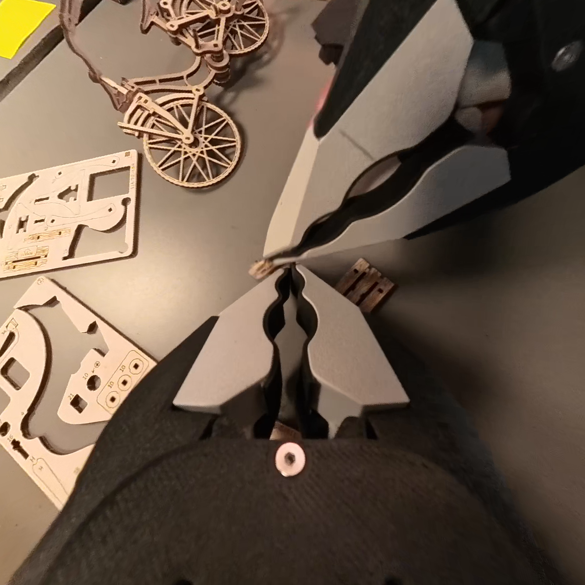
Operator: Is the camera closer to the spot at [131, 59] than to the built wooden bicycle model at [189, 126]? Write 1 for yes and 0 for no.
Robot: 0
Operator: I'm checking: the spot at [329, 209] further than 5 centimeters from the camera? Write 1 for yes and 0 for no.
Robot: 1
